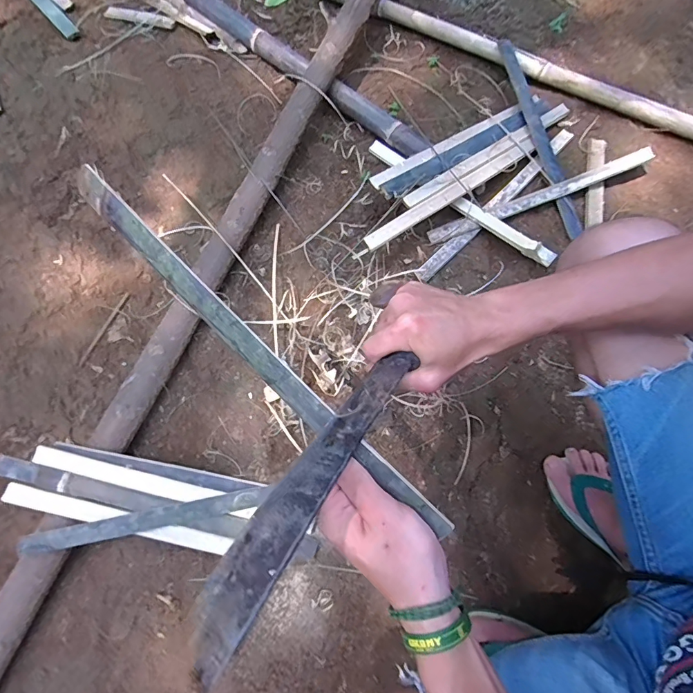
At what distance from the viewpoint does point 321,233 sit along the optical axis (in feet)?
2.770

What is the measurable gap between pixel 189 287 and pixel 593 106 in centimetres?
94.2

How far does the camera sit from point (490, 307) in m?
0.381

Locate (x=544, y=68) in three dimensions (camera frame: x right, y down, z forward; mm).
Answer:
(404, -566, 887)

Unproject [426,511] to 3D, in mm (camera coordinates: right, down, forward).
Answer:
(58, 120, 316)

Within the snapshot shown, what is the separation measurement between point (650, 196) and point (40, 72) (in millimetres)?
1294

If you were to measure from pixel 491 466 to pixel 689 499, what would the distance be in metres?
0.303

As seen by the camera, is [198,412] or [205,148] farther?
[205,148]

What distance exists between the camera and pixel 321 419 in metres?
0.336

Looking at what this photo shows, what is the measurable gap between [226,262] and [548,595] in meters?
0.737

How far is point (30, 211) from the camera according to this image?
83.7 centimetres

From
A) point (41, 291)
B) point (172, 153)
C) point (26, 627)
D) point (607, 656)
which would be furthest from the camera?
point (172, 153)

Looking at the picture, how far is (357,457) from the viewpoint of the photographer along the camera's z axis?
0.328 m

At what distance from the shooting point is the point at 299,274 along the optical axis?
81.2cm

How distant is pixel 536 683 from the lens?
0.384 metres

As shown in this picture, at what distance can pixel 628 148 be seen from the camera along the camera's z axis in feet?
2.823

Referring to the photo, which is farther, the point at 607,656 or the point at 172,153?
the point at 172,153

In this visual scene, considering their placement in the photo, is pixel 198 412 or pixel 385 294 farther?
pixel 198 412

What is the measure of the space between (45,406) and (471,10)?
3.898 ft

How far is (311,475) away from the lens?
0.282m

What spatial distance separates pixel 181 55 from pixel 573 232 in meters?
0.904

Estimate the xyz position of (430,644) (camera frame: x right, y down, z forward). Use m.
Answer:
(0.055, 0.195, 0.285)

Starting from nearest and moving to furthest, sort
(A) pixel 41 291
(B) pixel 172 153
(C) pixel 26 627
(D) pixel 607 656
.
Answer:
1. (D) pixel 607 656
2. (C) pixel 26 627
3. (A) pixel 41 291
4. (B) pixel 172 153
